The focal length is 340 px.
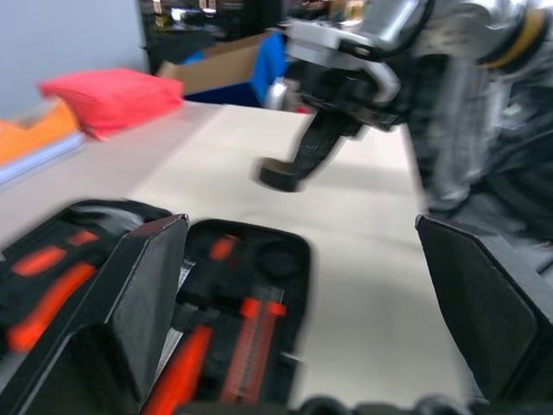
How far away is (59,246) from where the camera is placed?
309 millimetres

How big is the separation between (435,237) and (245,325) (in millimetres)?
196

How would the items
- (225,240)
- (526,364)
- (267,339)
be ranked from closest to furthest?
1. (526,364)
2. (267,339)
3. (225,240)

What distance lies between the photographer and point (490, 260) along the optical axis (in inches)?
2.78

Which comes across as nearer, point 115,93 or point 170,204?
point 170,204

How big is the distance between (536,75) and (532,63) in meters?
0.029

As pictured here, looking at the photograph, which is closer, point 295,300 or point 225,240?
point 295,300

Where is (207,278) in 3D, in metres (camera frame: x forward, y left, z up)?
(0.293, 0.059, -0.061)

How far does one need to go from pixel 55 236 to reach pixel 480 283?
0.357 metres

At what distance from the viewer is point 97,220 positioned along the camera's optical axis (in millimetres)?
347

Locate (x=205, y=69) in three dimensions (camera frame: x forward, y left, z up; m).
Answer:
(0.910, 0.190, 0.369)

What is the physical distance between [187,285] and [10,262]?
0.154m

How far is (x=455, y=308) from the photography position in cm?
8.1

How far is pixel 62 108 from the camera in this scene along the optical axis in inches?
20.96

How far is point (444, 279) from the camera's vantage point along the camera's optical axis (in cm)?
8.7

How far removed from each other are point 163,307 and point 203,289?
21.0 cm

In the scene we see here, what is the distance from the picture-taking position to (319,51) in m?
0.253

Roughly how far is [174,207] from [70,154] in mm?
237

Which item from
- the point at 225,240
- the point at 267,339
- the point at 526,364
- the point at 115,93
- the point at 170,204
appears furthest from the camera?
the point at 115,93

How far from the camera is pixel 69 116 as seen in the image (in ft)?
1.755

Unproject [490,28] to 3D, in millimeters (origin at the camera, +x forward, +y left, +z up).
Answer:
(268, -169, 142)

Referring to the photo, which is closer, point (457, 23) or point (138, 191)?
point (457, 23)

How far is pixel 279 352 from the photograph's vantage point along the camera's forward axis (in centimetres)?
24.0
